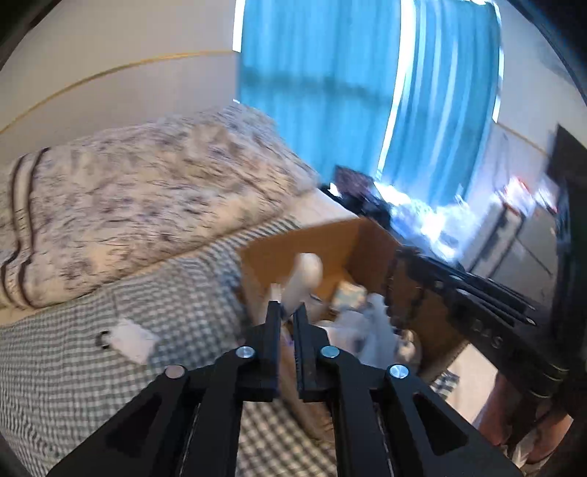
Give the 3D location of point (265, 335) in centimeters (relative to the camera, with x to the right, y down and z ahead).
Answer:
(-0.9, 3.7, 9.3)

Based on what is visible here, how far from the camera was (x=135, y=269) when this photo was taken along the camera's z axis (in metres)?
0.438

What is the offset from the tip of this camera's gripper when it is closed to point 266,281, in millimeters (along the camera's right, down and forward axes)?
(-32, 16, 245)

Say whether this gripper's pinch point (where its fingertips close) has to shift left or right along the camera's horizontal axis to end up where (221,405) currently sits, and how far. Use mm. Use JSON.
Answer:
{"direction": "left", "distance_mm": 18}

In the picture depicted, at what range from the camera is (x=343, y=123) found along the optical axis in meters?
1.564

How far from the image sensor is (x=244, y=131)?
65.7 centimetres

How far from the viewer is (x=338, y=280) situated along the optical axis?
0.448 meters

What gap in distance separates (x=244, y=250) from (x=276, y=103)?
51.16 inches

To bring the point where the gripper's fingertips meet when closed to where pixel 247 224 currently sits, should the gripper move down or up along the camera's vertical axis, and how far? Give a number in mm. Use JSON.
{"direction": "up", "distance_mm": 101}

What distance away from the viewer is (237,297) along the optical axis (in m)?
0.411

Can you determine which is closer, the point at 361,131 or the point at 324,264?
the point at 324,264

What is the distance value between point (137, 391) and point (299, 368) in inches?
14.22

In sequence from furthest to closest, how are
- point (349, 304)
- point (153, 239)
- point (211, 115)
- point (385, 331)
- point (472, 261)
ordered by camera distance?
point (472, 261), point (211, 115), point (153, 239), point (349, 304), point (385, 331)

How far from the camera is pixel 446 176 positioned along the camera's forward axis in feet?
4.914

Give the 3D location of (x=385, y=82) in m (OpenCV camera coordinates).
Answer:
(0.864, -1.462, 1.403)

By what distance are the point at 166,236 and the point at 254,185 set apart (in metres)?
0.250

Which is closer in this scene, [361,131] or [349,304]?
[349,304]

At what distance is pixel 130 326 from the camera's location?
331 mm

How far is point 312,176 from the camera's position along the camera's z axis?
2.278 ft

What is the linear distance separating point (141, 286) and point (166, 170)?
343 millimetres

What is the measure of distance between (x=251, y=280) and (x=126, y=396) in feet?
1.003

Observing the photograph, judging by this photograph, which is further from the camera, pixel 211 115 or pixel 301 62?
pixel 301 62

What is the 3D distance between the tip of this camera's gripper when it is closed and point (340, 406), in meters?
0.079

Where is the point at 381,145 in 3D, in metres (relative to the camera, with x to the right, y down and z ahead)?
(0.943, -1.030, 1.890)

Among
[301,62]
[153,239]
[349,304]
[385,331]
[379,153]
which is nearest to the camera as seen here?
[385,331]

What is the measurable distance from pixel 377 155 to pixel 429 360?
2.134 m

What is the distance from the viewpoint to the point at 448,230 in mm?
1318
